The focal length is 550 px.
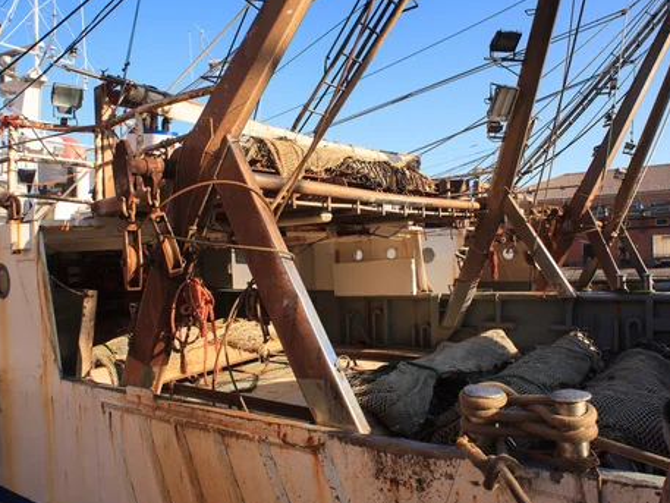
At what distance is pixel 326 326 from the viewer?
802cm

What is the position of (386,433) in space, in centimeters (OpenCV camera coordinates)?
(34, 119, 356)

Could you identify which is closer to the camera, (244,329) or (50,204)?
(50,204)

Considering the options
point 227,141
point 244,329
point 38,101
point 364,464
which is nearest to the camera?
point 364,464

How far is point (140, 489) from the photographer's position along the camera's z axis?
158 inches

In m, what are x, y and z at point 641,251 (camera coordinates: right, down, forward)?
(16.11, 0.00, 28.11)

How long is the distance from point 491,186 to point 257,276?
12.1 feet

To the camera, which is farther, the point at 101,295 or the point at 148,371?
the point at 101,295

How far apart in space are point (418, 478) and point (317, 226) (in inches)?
159

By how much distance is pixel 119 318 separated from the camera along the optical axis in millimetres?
7458

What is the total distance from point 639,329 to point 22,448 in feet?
19.8

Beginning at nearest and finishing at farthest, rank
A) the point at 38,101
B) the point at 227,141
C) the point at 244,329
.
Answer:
the point at 227,141 < the point at 244,329 < the point at 38,101

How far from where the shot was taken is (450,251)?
10904 millimetres

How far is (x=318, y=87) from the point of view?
12.4 feet

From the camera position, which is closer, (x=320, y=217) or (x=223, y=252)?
(x=320, y=217)

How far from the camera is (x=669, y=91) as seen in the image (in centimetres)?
794

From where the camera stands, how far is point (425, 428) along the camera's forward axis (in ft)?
12.1

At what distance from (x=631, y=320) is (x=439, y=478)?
3668 millimetres

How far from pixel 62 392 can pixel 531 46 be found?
18.4ft

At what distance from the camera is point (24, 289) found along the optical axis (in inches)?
193

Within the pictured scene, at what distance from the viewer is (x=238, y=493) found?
3.39 m

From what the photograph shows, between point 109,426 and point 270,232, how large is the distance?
213 cm

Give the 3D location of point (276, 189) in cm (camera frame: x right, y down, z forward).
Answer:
(-42, -44, 396)
